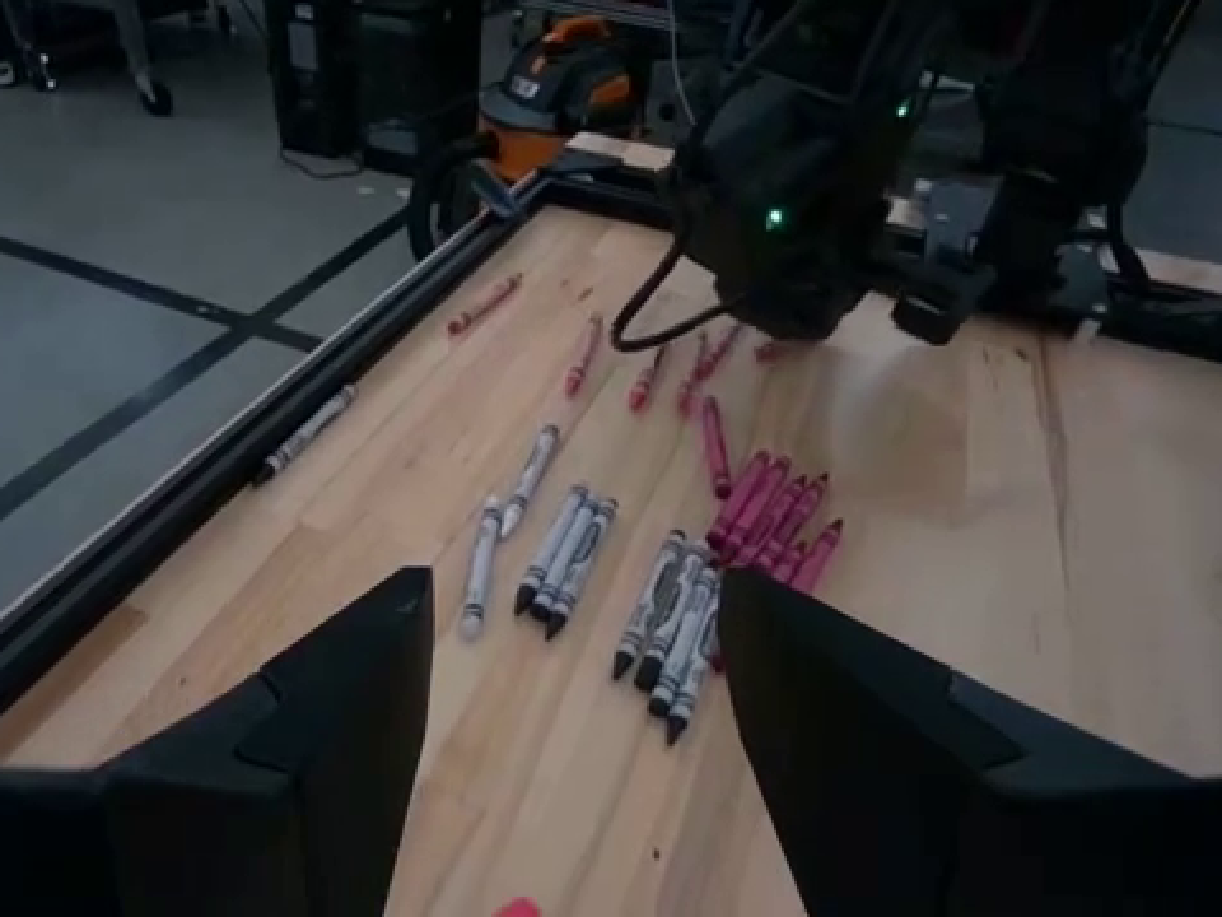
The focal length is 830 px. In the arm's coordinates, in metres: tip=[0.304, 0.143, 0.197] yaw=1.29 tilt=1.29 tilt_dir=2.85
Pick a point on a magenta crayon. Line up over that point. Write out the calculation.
Magenta crayon: at (752, 472)
Going straight down, the gripper lands: below the image
Offset right in the image ≈ 0.120 m
Offset up in the image ≈ 0.270 m
Image right, in the arm's axes = (cos(yaw), sin(yaw)) = (cos(1.29), sin(1.29)) = (0.277, 0.961)
Image up, in the arm's axes = (-sin(yaw), cos(yaw)) = (-0.961, 0.277)
Move = offset right * image right + offset up * image up = 0.120 * (0.277, 0.961) + 0.270 * (-0.961, 0.277) = (-0.226, 0.190) m
Goal = tip + move = (0.304, 0.143) + (-0.226, 0.190) = (0.078, 0.333) m
Length of the move = sqrt((-0.226)^2 + 0.190^2) = 0.295 m
Lined up to begin with (within 0.02 m)? 0.295 >= 0.02, so no
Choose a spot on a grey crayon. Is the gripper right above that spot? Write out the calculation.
Grey crayon: at (581, 561)
Going straight down, the gripper lands: below the image
Offset right in the image ≈ 0.027 m
Offset up in the image ≈ 0.206 m
Image right, in the arm's axes = (cos(yaw), sin(yaw)) = (cos(1.29), sin(1.29)) = (0.277, 0.961)
Image up, in the arm's axes = (-sin(yaw), cos(yaw)) = (-0.961, 0.277)
Move = offset right * image right + offset up * image up = 0.027 * (0.277, 0.961) + 0.206 * (-0.961, 0.277) = (-0.190, 0.083) m
Goal = tip + move = (0.304, 0.143) + (-0.190, 0.083) = (0.114, 0.226) m
Length of the move = sqrt((-0.190)^2 + 0.083^2) = 0.207 m
Lined up (within 0.02 m)? 0.207 >= 0.02, so no
